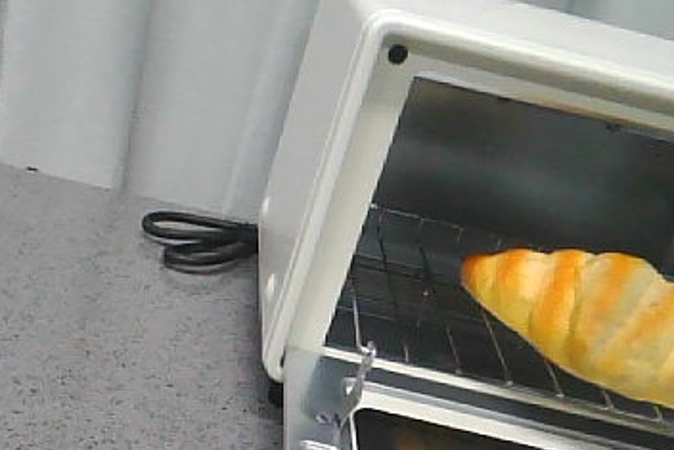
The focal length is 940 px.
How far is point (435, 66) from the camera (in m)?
0.395
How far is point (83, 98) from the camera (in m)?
0.679
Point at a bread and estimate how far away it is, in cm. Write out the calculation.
Location: (621, 328)
Edges: (610, 390), (658, 275)
Apparent size = sqrt((658 - 610)^2 + (390 - 275)^2) = 125 px
Real size: about 5.6 cm
Distance = focal length * real size / apparent size = 940 * 5.6 / 125 = 42.1 cm
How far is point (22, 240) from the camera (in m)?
0.598
